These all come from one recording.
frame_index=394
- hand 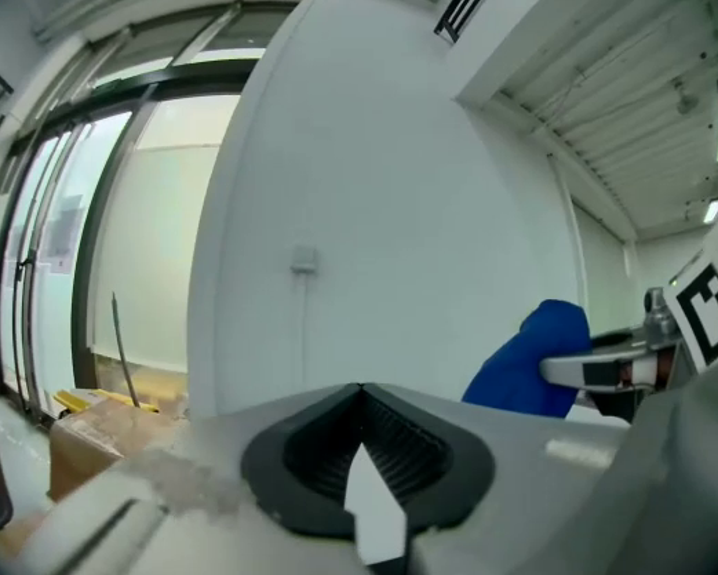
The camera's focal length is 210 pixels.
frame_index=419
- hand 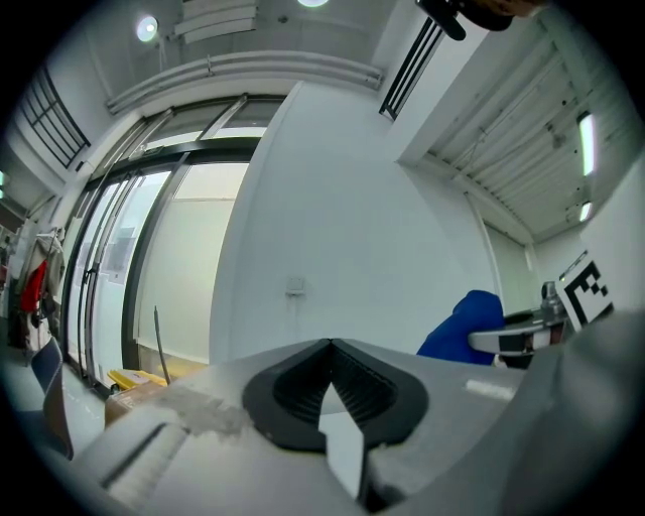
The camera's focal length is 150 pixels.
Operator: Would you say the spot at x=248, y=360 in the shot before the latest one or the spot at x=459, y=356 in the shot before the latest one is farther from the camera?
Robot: The spot at x=459, y=356 in the shot before the latest one.
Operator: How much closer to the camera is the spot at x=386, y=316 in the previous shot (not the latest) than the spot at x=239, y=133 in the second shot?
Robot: 62.1 centimetres.
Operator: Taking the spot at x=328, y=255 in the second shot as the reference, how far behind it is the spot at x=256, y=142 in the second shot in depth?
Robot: 48.4 centimetres.
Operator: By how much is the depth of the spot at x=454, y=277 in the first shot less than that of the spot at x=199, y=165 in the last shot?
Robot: 35.4 centimetres.
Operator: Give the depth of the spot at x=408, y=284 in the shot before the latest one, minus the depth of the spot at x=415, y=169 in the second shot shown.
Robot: -49.1 centimetres.
